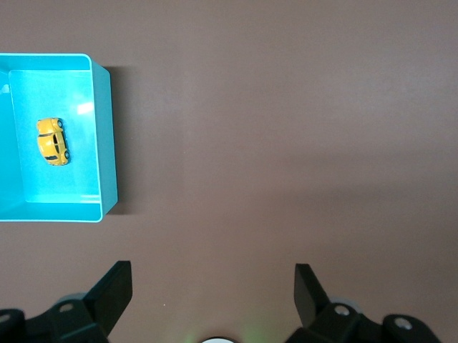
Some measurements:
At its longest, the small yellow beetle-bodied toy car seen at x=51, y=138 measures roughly 10 centimetres.
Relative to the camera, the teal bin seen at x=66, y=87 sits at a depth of 61 centimetres.
